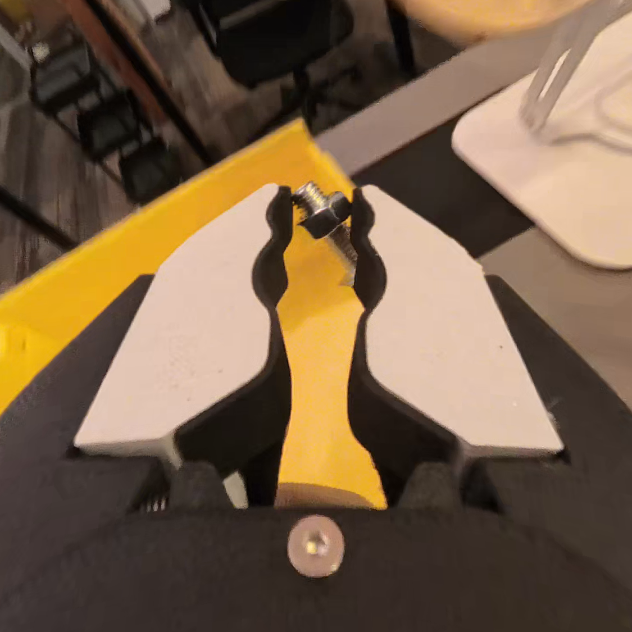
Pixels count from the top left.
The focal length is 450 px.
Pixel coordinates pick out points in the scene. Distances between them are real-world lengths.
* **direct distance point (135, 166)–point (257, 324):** 246 cm
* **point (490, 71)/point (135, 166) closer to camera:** point (490, 71)
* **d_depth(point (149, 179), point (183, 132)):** 34 cm
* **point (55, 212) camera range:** 245 cm
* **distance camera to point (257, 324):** 8 cm
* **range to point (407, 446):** 7 cm
